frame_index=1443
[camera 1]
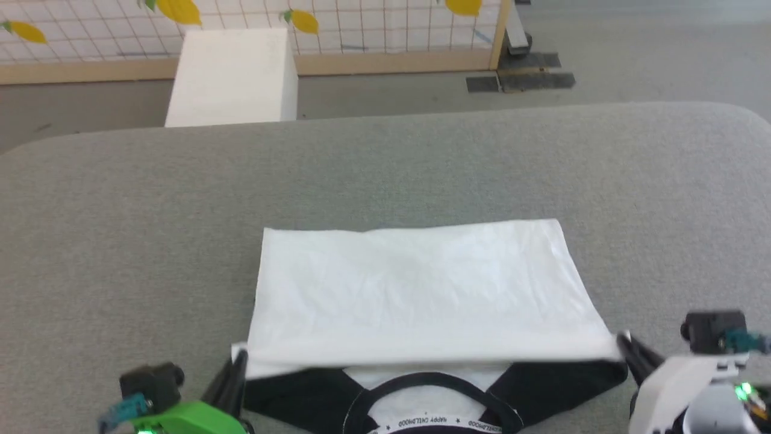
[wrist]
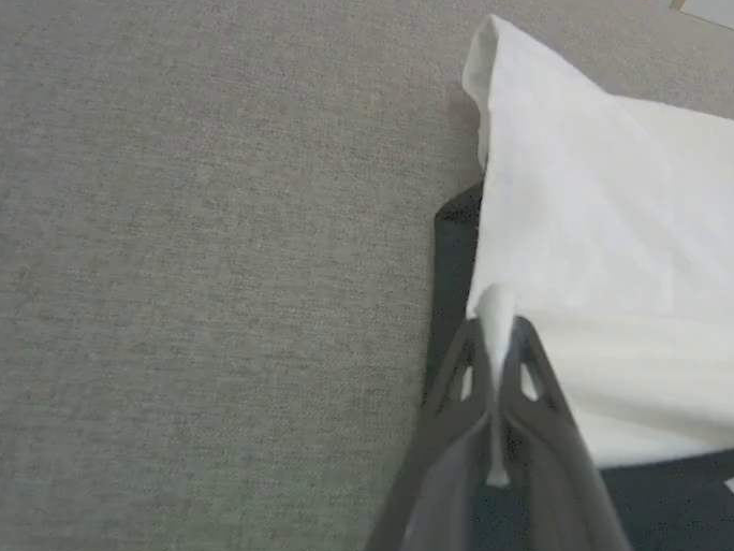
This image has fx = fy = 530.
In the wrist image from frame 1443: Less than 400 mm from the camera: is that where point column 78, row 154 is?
yes

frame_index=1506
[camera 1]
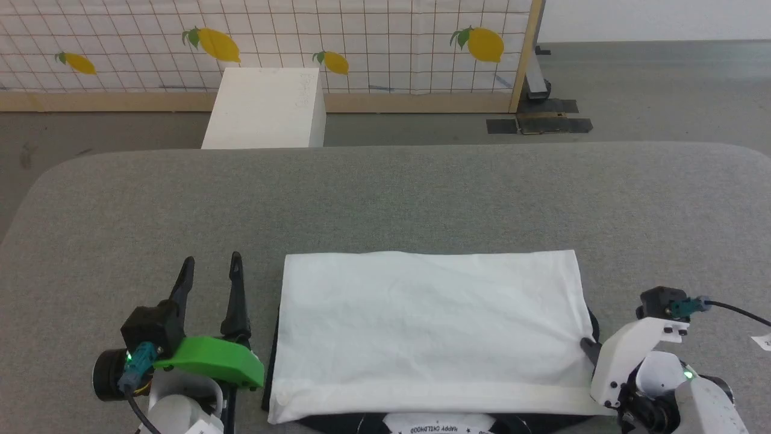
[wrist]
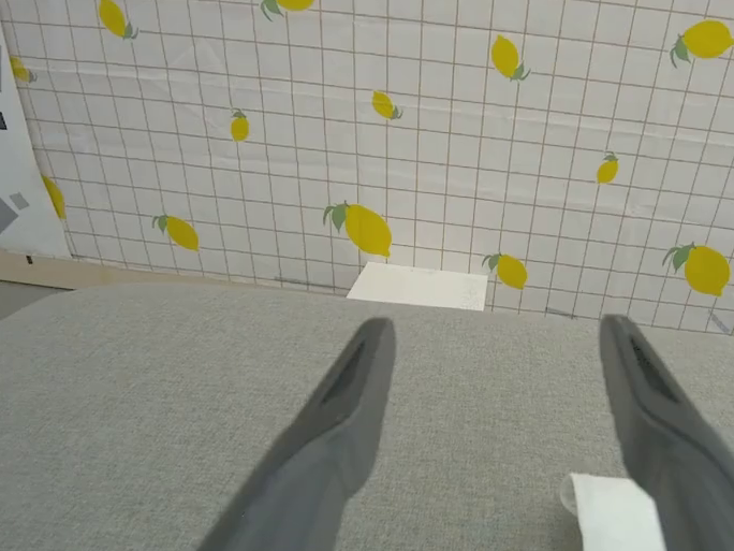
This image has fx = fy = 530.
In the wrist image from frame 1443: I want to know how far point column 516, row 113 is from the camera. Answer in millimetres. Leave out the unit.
203

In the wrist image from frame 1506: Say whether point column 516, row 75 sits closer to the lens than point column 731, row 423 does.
no

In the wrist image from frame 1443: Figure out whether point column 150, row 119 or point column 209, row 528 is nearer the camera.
point column 209, row 528

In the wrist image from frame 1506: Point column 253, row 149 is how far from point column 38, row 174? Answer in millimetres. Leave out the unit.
415

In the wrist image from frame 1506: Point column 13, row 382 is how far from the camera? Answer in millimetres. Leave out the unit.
363

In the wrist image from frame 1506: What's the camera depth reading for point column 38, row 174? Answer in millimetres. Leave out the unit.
1069

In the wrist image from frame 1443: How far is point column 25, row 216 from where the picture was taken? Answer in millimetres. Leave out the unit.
181

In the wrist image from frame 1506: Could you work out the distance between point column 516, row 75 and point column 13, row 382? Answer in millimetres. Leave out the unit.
702

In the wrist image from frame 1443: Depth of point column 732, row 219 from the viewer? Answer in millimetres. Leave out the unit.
198

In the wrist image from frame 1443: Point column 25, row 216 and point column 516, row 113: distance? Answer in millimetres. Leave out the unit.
168

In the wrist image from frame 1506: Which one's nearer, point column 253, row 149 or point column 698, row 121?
point column 698, row 121

